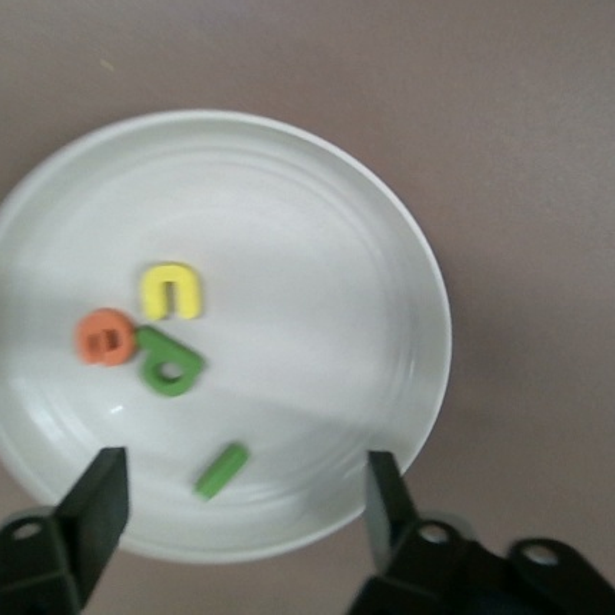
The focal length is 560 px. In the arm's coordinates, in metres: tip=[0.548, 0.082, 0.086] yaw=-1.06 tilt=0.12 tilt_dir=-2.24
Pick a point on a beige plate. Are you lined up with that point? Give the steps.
Beige plate: pixel (396, 273)
Where the gripper would land: (251, 360)
Offset right in the picture: about 0.062 m
Offset up in the picture: about 0.042 m
Picture right, in the arm's axes = (cos(yaw), sin(yaw)) = (cos(-1.06), sin(-1.06)) = (0.489, -0.872)
Picture up, in the arm's axes = (-sin(yaw), cos(yaw)) = (0.872, 0.489)
Move = offset right * picture right + offset up * picture up = 0.062 * (0.489, -0.872) + 0.042 * (0.872, 0.489) = (0.067, -0.034) m
Target = tip + move = (0.548, 0.082) + (0.067, -0.034) = (0.615, 0.048) m
Distance to move = sqrt(0.067^2 + (-0.034)^2) = 0.075 m
Lined up (within 0.02 m)? 0.075 >= 0.02, so no
